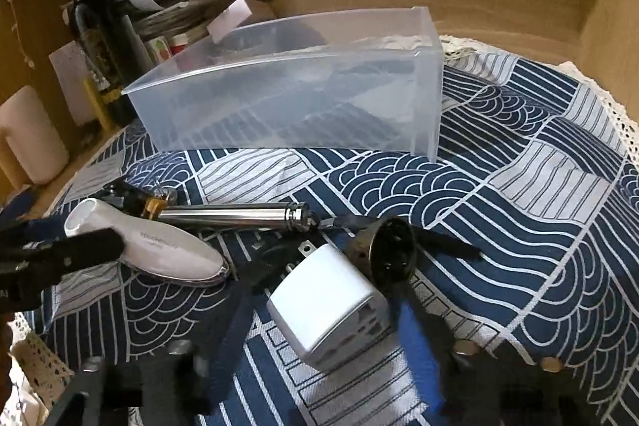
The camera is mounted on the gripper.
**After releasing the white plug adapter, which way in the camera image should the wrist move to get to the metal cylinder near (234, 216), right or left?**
Left

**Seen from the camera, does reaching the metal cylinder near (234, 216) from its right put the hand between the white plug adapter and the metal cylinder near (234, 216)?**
Yes

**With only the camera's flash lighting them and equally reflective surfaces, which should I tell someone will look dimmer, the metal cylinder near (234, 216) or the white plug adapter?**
The metal cylinder

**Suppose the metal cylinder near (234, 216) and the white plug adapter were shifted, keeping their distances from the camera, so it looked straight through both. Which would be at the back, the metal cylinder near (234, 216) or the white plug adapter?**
The metal cylinder

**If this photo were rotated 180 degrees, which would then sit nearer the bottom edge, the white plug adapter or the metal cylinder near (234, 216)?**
The metal cylinder

